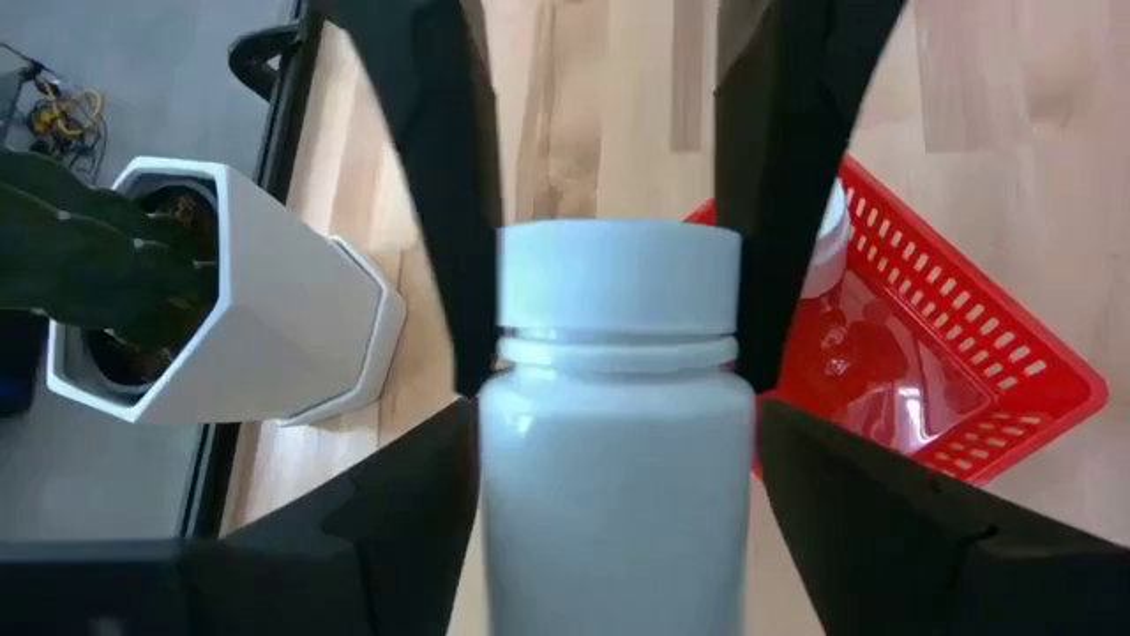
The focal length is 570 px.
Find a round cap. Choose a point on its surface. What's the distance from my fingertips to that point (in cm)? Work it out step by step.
Where the fingertips would meet: at (622, 423), depth ≈ 11.0 cm
Round cap: at (625, 276), depth ≈ 7.5 cm
Forward = object depth − fingertip depth = 7.5 − 11.0 = -3.5 cm
Right of the fingertips ≈ -0.3 cm
Down from the fingertips ≈ -2.5 cm
Distance = √(forward² + right² + down²) = √((-3.5)² + (-0.3)² + (-2.5)²) = 4.3 cm
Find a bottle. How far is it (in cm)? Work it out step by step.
Position in the image: (618, 407)
Edge pixels: (481, 428), (753, 428)
Size in the image = 753 − 481 = 272 px
Actual size ≈ 3.8 cm
Depth = focal length × actual size ÷ size in the image = 570 × 3.8 ÷ 272 = 8.0 cm
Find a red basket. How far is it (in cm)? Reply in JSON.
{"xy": [924, 361], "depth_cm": 26.9}
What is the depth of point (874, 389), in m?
0.27
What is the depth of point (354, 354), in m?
0.35
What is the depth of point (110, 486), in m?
1.69
